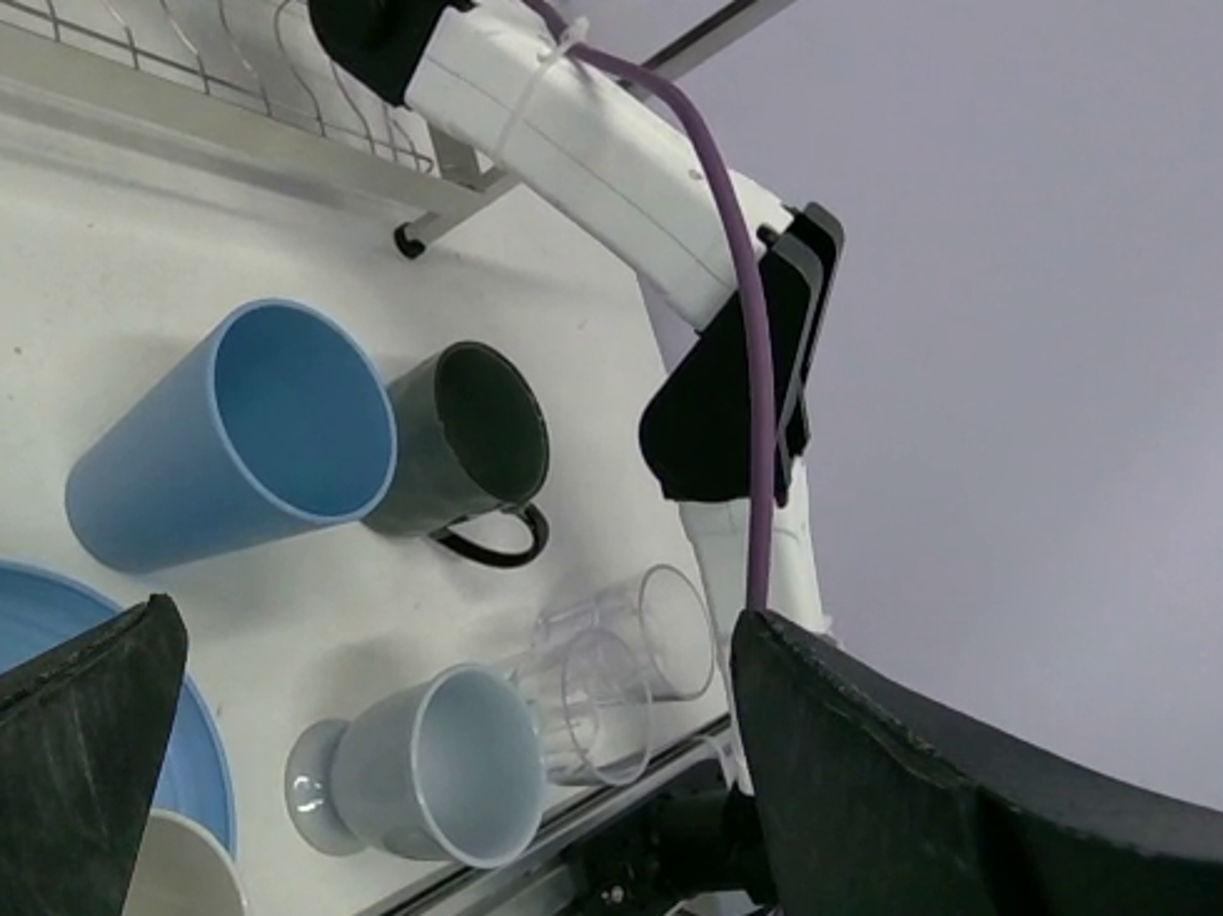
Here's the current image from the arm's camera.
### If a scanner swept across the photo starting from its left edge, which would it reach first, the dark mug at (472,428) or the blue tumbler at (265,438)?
The blue tumbler

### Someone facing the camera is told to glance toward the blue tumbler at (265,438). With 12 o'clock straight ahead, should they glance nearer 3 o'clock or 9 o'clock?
3 o'clock

